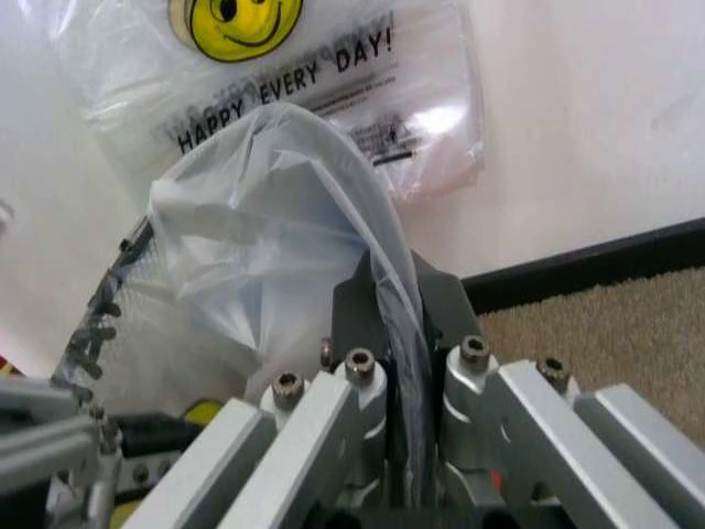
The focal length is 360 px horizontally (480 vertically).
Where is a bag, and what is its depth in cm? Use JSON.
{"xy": [165, 72], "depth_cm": 32.2}
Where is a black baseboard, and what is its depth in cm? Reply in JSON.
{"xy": [672, 248], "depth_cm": 39.2}
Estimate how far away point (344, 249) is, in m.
0.139
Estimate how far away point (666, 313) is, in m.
0.387
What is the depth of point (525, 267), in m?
0.435
